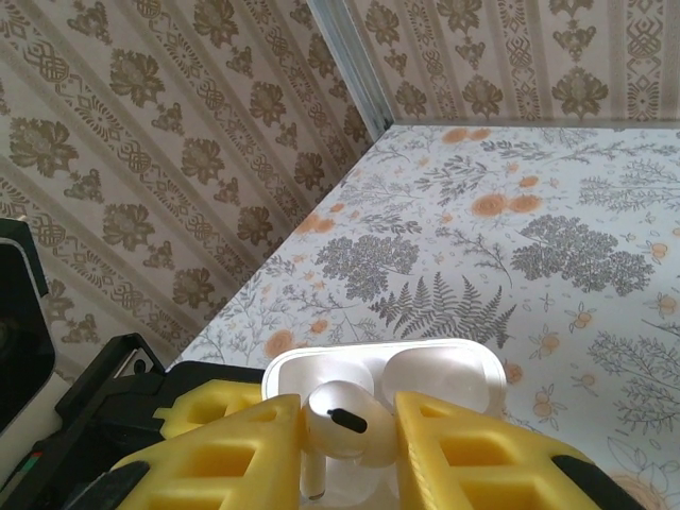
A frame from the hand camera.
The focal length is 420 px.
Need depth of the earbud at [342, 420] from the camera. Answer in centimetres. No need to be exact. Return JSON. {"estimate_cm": 8}
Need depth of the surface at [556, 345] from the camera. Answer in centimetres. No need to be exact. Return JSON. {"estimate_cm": 35}
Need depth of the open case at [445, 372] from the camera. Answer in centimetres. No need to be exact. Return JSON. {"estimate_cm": 10}
